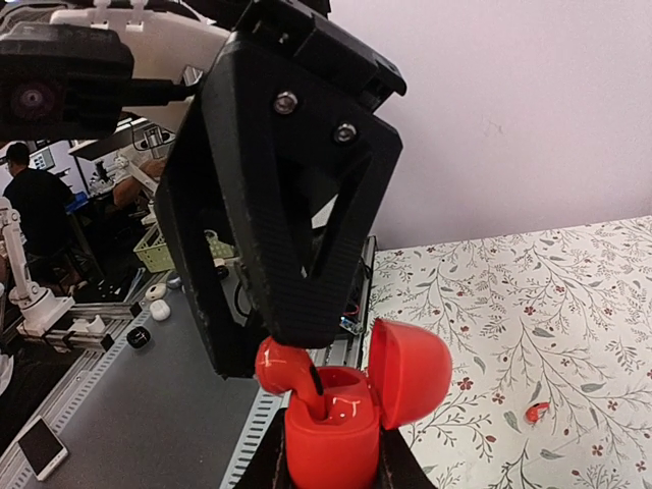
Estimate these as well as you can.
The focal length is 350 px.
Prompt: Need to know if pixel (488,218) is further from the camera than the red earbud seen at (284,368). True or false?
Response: True

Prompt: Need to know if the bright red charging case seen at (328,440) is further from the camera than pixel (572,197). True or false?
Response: False

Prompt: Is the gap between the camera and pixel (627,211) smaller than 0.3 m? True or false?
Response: False

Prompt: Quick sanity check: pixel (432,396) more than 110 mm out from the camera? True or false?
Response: False

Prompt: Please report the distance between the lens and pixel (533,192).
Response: It's roughly 64.3 cm from the lens.

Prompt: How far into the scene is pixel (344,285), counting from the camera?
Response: It's about 8.5 cm away.

